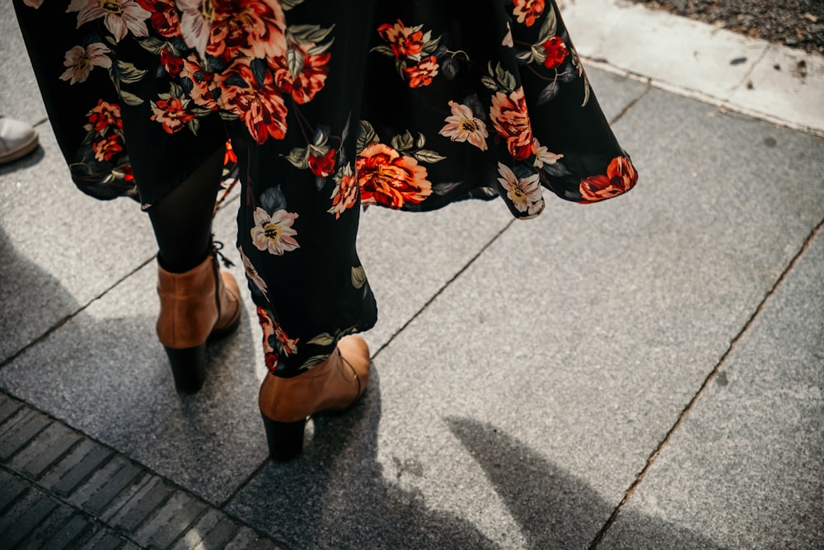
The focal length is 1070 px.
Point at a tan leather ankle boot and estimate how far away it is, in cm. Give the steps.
Pixel: (194, 317)
Opposite edges: (180, 390), (208, 256)
Size in pixels = √((208 − 180)² + (390 − 256)²) = 137 px
Real size ≈ 18.0 cm
Depth = focal length × real size / size in pixels = 1070 × 18.0 / 137 = 140.6 cm
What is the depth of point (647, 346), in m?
1.55
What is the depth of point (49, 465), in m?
1.40
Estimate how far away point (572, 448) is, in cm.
142.9
